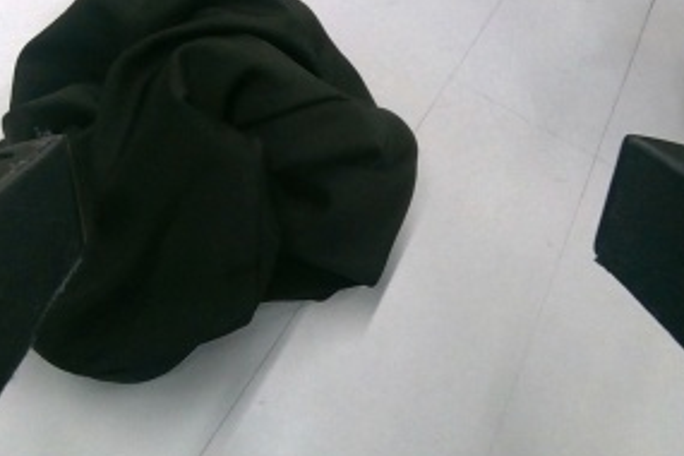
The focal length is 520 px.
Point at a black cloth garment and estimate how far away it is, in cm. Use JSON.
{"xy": [246, 159], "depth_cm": 15.6}
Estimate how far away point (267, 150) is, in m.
0.173
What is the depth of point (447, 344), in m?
0.221
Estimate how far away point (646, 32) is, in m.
0.361
